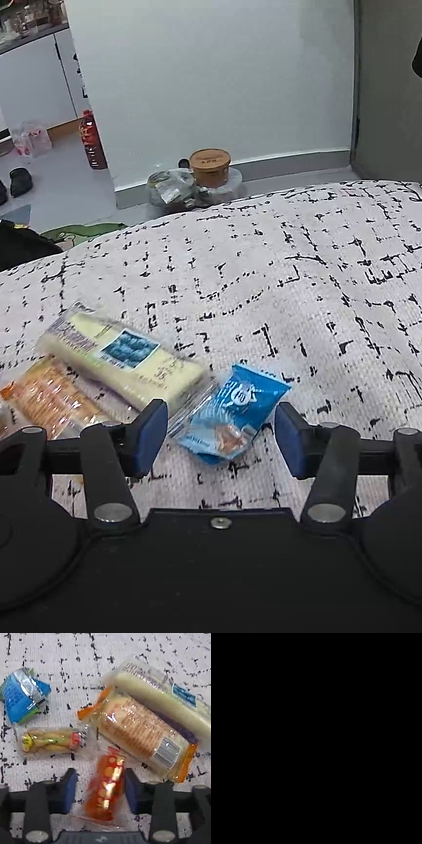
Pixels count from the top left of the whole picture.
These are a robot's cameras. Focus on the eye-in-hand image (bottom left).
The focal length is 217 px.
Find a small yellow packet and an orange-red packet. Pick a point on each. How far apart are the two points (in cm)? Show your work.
Small yellow packet: at (51, 743), depth ≈ 16.3 cm
Orange-red packet: at (106, 786), depth ≈ 14.8 cm
Gap in the image plane ≈ 5.1 cm
Depth gap = 16.3 − 14.8 = 1.5 cm
Straight-line distance = √(gap in the image plane² + depth gap²) = √(5.1² + 1.5²) = 5.3 cm
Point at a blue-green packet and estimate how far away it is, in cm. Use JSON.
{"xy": [22, 696], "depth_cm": 17.1}
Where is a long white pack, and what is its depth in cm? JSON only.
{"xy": [164, 699], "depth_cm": 19.3}
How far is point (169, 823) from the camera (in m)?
0.07
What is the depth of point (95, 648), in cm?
24.7
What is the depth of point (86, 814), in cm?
15.0
